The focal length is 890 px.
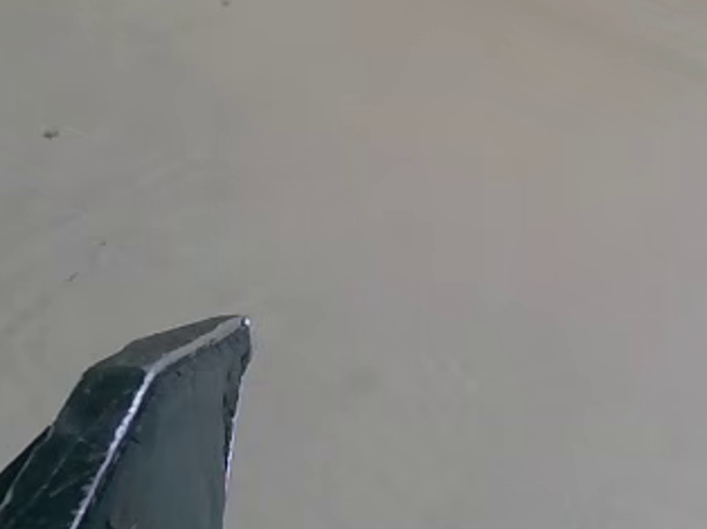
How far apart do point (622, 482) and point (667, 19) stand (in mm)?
147

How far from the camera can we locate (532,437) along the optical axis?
0.509ft

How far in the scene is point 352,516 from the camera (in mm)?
150

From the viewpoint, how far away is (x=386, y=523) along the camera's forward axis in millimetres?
148

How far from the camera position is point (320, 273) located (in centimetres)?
18.8

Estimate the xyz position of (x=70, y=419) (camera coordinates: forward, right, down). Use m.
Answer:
(0.076, -0.023, 0.013)

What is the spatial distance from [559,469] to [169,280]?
91 millimetres

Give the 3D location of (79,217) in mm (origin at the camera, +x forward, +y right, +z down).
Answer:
(209, -61, -11)

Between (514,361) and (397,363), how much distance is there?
2.2 centimetres

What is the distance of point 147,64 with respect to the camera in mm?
242

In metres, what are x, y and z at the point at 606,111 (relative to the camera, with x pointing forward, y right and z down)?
(0.213, 0.063, -0.038)

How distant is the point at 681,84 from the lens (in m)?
0.217

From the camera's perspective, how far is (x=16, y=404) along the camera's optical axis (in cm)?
17.5

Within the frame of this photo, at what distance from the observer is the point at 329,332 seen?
6.96 inches

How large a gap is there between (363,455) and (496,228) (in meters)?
0.061

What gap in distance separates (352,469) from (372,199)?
0.220 ft

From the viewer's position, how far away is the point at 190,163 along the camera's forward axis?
214 millimetres
